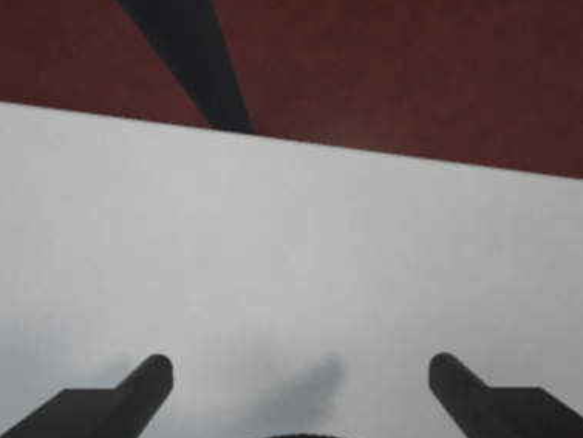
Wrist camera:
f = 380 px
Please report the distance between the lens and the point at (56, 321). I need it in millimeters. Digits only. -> 230
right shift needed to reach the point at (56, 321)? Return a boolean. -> False
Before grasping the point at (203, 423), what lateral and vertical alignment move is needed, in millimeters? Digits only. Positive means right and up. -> (-60, -60)
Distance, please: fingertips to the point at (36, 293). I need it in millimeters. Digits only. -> 173
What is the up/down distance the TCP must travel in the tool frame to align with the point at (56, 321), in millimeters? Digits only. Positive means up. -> 4
